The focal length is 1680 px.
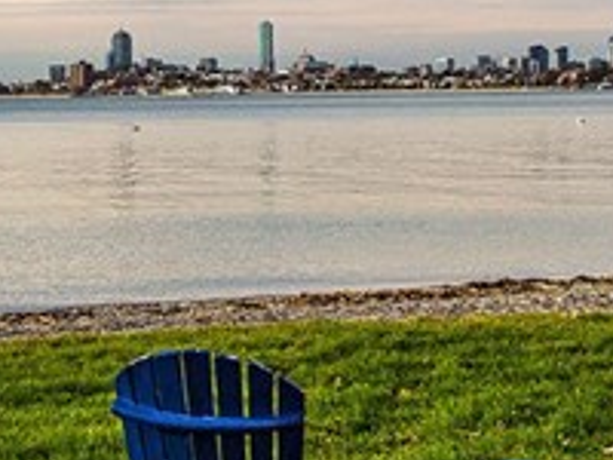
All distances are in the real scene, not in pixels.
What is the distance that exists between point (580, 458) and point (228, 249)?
3051 cm

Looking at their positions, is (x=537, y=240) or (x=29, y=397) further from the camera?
(x=537, y=240)

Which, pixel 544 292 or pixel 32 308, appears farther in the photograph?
pixel 32 308

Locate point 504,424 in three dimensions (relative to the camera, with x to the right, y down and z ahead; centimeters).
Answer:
(127, 126, 1083)

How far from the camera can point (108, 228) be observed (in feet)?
154

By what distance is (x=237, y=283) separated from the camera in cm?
3296

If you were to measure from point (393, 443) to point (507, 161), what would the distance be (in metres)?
68.6

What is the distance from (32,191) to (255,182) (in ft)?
27.8

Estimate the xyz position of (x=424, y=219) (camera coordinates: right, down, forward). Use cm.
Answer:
(328, -30, 4680)

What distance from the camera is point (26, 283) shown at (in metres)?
34.0

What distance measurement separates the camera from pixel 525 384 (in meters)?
12.3

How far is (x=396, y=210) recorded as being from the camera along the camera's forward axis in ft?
165

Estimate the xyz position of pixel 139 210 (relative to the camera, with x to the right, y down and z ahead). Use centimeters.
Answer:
(-509, -62, 5330)

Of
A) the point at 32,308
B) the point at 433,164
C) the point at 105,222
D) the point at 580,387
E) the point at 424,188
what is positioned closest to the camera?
the point at 580,387

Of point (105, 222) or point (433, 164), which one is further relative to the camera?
point (433, 164)

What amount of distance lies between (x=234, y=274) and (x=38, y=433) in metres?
23.8

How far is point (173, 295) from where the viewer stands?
103 ft

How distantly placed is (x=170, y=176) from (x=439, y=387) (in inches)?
2367

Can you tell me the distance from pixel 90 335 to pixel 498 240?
72.7 feet

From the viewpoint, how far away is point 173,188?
209ft

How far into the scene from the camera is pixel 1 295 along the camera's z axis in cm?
3201

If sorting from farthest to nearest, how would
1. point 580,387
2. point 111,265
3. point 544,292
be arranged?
point 111,265, point 544,292, point 580,387

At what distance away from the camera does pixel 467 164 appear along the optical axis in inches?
2988
